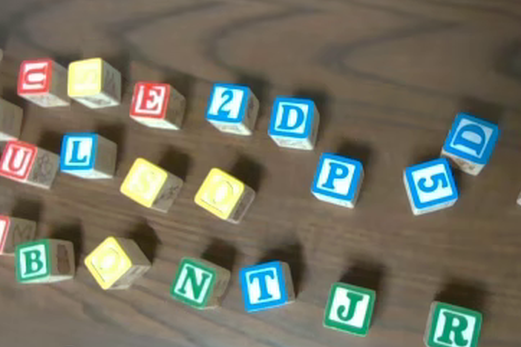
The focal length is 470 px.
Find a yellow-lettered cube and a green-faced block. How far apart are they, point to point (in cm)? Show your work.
Yellow-lettered cube: pixel (225, 196), depth ≈ 34.2 cm
Green-faced block: pixel (350, 305), depth ≈ 31.3 cm
Gap across the image ≈ 11.5 cm
Depth gap = 34.2 - 31.3 = 2.9 cm
Straight-line distance = √(gap across the image² + depth gap²) = √(11.5² + 2.9²) = 11.9 cm
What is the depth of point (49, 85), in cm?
38.7
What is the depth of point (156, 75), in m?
0.40
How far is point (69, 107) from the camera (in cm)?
41.4
